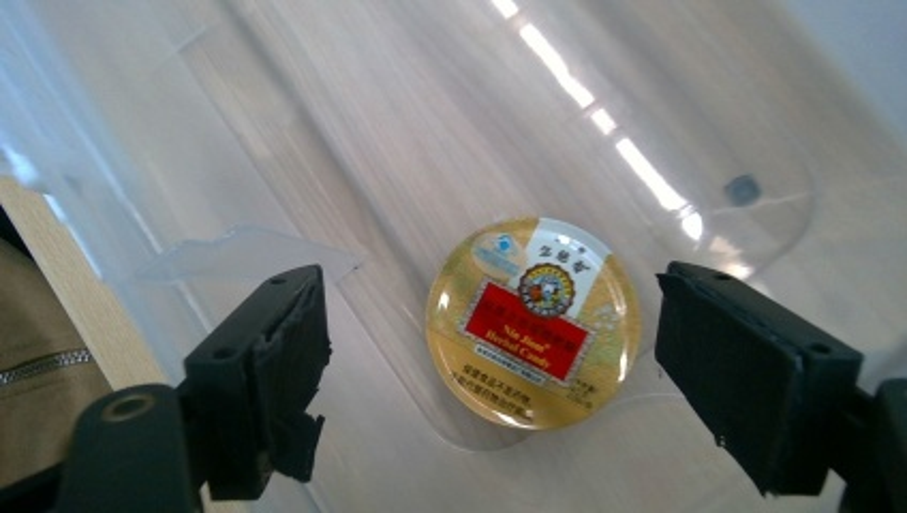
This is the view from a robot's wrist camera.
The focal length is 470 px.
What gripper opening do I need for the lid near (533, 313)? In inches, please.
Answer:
It measures about 2.7 in.
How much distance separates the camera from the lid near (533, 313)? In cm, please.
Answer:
Somewhere near 15.0 cm.
